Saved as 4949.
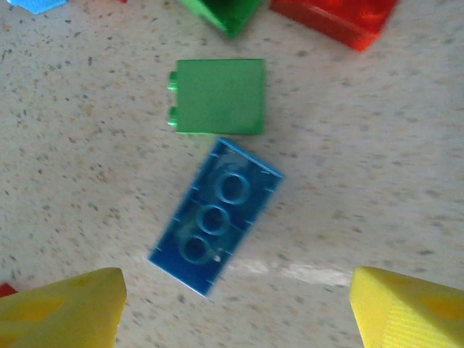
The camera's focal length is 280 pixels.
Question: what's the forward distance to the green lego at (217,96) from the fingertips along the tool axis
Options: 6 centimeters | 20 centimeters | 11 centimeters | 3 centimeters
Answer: 6 centimeters

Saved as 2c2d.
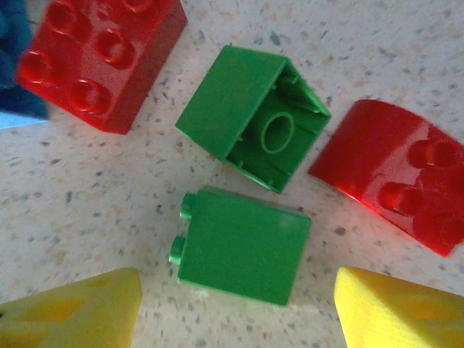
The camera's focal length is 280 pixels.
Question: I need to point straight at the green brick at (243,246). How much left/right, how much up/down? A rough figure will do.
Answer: right: 0 centimeters, up: 1 centimeter

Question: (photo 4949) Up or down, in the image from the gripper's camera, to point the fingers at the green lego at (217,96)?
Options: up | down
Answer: up

